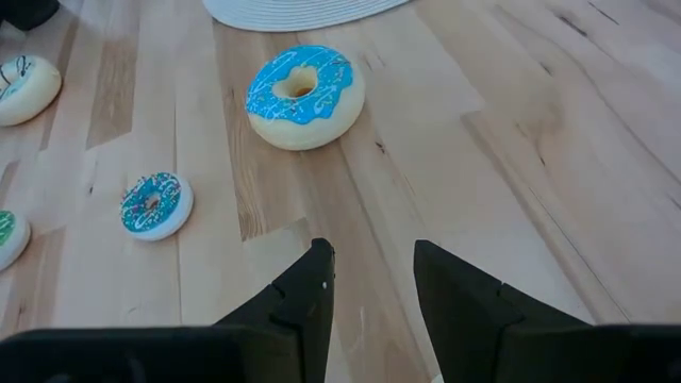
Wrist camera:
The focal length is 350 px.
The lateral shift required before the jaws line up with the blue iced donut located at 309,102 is 0.031 m to the left.
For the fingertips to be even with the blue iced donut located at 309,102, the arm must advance 0.127 m.
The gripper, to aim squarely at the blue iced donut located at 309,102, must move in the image up.
